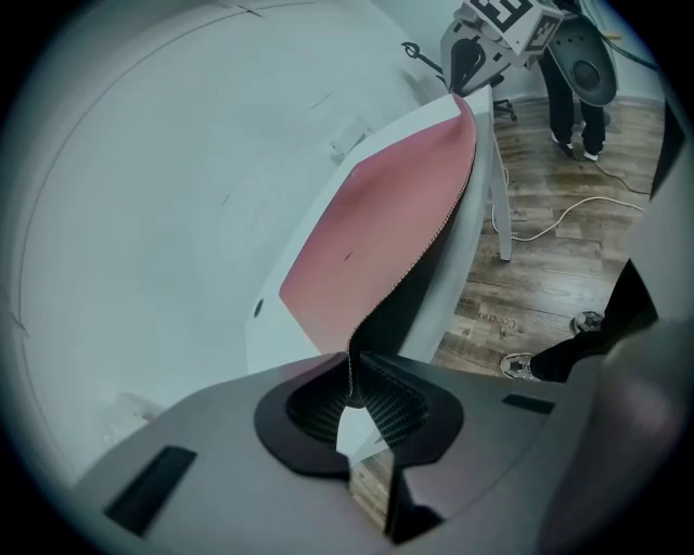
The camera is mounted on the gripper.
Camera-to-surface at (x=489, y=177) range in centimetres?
About 14.2 cm.
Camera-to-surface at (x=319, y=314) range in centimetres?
About 21.4 cm.
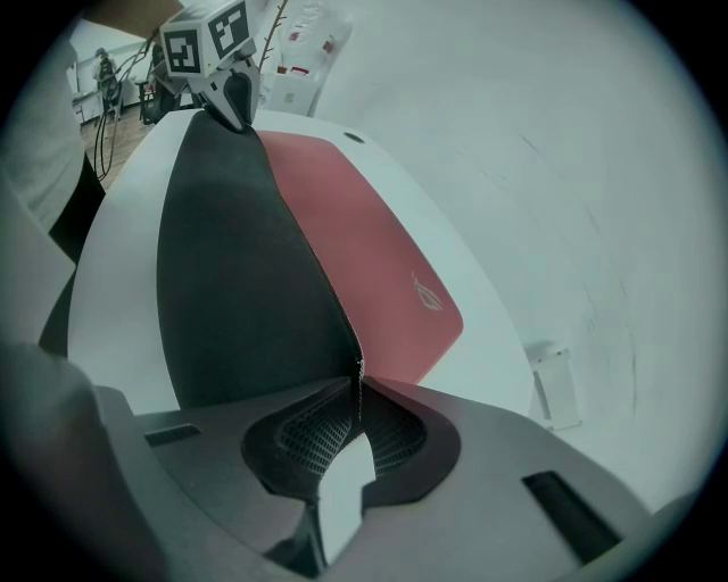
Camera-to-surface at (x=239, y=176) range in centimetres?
About 14.3 cm.
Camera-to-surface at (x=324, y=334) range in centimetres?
About 12.0 cm.
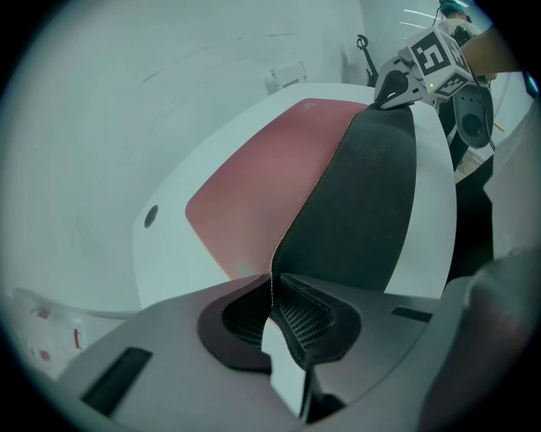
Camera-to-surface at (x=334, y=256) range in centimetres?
About 11.5 cm.
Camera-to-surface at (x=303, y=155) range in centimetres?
About 17.7 cm.
